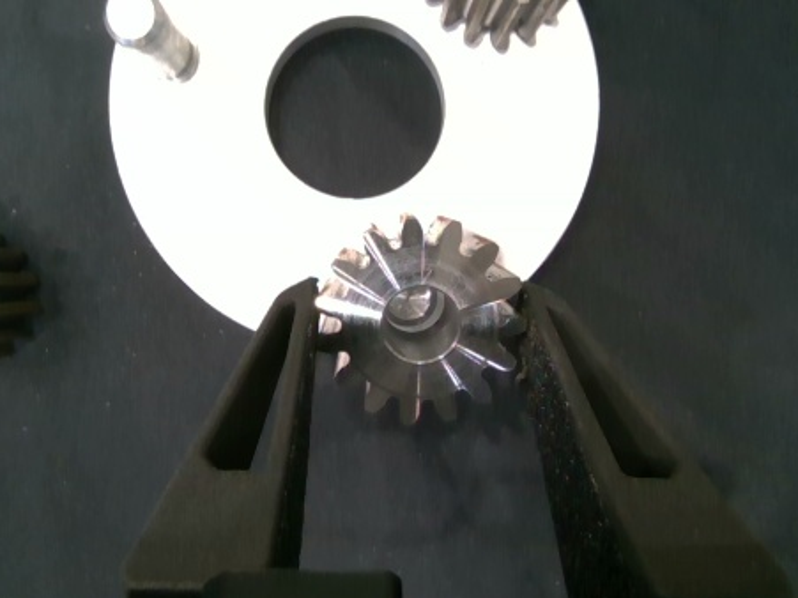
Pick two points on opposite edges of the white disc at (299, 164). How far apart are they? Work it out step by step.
Physical span ~ 13.4 cm
Edge pixels: (117, 164), (590, 164)
Span in the image = 590 - 117 = 473 px
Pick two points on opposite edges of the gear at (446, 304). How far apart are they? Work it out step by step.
Physical span ~ 3.9 cm
Edge pixels: (339, 361), (508, 272)
Span in the image = sqrt((508 - 339)**2 + (361 - 272)**2) = 191 px
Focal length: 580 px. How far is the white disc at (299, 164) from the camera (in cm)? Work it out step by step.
Depth = focal length * physical span / span in the image = 580 * 13.4 / 473 = 16.4 cm
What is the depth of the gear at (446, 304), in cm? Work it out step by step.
Depth = focal length * physical span / span in the image = 580 * 3.9 / 191 = 11.8 cm
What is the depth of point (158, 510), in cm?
7.1
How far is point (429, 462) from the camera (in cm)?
17.7
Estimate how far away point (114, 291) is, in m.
0.171
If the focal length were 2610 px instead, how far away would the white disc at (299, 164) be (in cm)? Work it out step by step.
Depth = focal length * physical span / span in the image = 2610 * 13.4 / 473 = 73.9 cm
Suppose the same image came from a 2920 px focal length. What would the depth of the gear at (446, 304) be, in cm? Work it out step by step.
Depth = focal length * physical span / span in the image = 2920 * 3.9 / 191 = 59.6 cm
